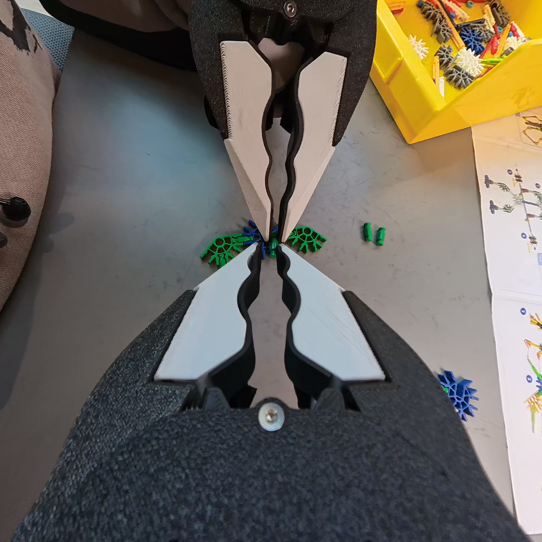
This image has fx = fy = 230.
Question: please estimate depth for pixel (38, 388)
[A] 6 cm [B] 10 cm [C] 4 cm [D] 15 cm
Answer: [D]

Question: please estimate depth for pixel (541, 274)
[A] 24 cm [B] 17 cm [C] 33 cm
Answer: [A]

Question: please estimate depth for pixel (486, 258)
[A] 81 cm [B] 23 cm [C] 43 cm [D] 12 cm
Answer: [B]

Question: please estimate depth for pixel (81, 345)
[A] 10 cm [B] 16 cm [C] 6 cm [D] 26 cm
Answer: [B]

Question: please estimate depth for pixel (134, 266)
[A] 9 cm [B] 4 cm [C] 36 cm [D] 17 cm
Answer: [D]

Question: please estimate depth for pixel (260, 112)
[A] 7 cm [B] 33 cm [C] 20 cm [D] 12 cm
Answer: [D]

